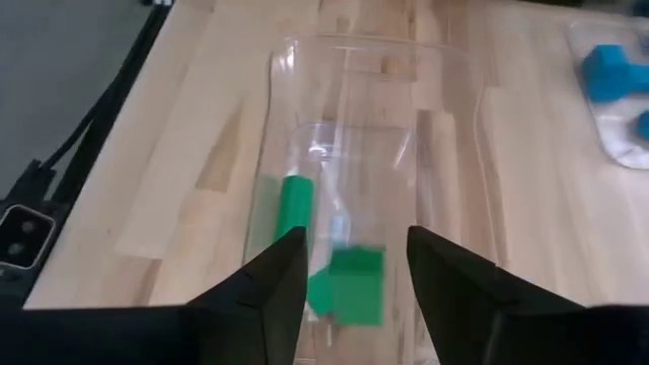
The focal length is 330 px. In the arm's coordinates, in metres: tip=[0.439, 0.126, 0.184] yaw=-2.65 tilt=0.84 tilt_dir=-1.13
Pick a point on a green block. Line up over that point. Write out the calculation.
Green block: at (350, 287)
Going straight down, the gripper lands at: (332, 309)
Error right in the image ≈ 0.015 m
Error up in the image ≈ 0.018 m
Image right, in the arm's axes = (cos(yaw), sin(yaw)) = (cos(-2.65), sin(-2.65)) = (-0.882, -0.472)
Image up, in the arm's axes = (-sin(yaw), cos(yaw)) = (0.472, -0.882)
Move = error right × image right + error up × image up = 0.015 × (-0.882, -0.472) + 0.018 × (0.472, -0.882) = (-0.005, -0.023) m
Goal = tip + move = (0.439, 0.126) + (-0.005, -0.023) = (0.434, 0.103) m
Distance to move = √((-0.005)² + (-0.023)²) = 0.024 m
Lined up before the move (within 0.02 m)? 0.024 ≥ 0.02, so no
